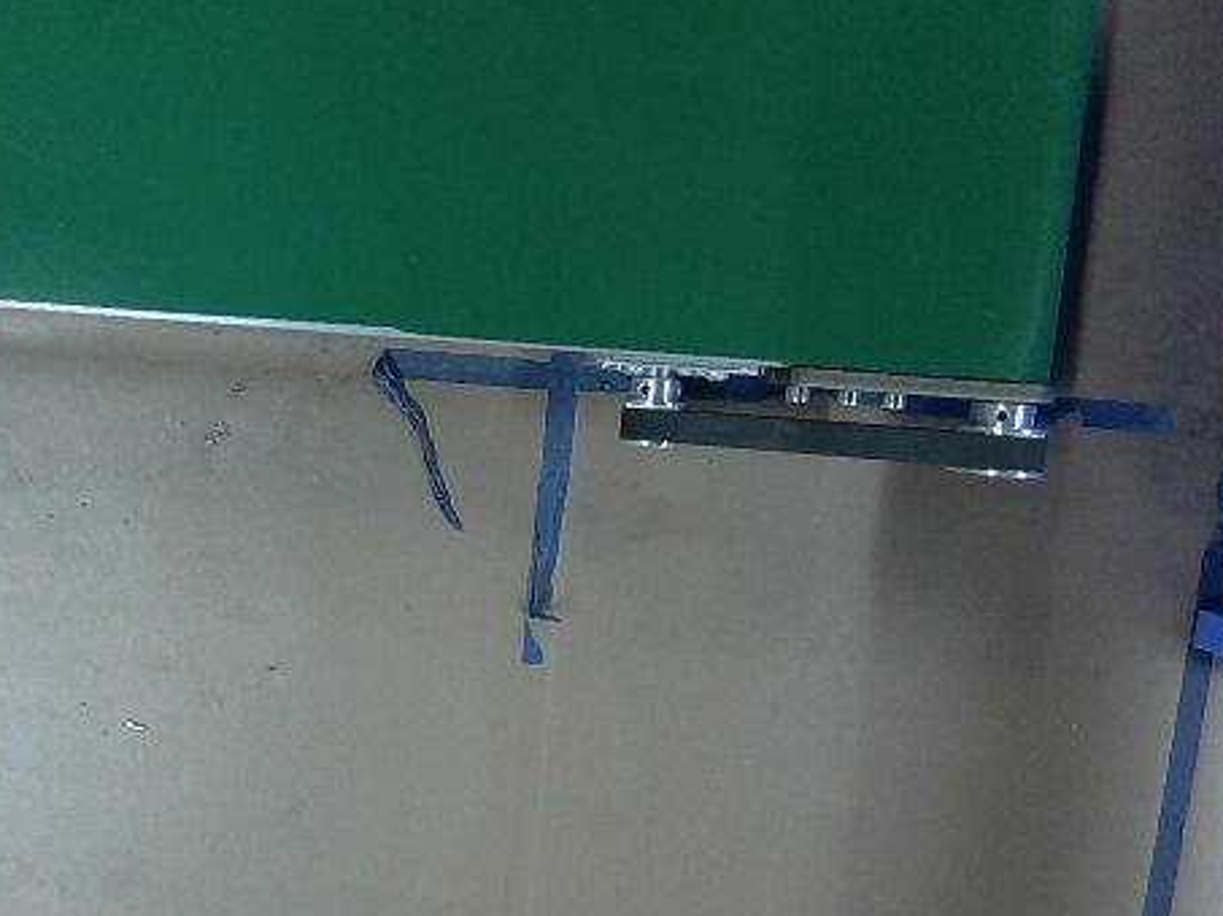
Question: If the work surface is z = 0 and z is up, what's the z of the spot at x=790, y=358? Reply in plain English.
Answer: The spot at x=790, y=358 is 2.8in above the work surface.

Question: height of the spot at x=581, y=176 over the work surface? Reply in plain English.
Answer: Relative to the work surface, the height of the spot at x=581, y=176 is 2.7in.

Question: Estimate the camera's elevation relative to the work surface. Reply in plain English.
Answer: The lens's height over the work surface is 17.1in.

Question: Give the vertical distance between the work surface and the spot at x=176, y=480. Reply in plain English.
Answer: Relative to the work surface, the height of the spot at x=176, y=480 is 0.0in.

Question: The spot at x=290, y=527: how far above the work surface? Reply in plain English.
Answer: The spot at x=290, y=527 is 0.0in above the work surface.

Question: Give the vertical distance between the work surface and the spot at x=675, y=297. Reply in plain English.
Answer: Relative to the work surface, the height of the spot at x=675, y=297 is 2.7in.

